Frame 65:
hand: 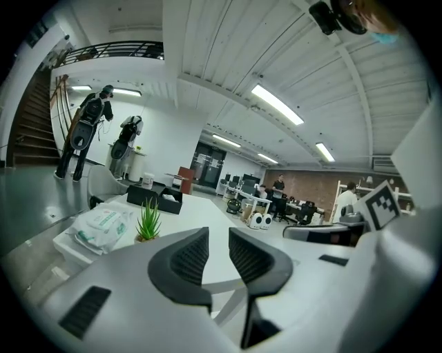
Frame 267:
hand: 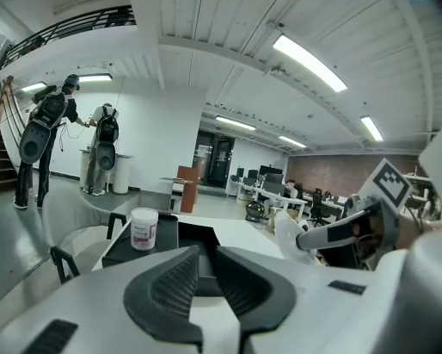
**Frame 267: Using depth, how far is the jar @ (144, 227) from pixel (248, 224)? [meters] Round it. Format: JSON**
{"result_m": 0.6}

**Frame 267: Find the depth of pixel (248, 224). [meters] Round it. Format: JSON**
{"result_m": 0.7}

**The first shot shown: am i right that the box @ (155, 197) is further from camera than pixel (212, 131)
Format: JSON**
{"result": false}

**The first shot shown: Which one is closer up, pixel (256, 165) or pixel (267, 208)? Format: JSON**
{"result": "pixel (267, 208)"}

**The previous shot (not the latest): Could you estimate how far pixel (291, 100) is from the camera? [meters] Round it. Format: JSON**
{"result_m": 1.6}

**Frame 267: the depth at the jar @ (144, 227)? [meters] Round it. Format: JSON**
{"result_m": 0.2}

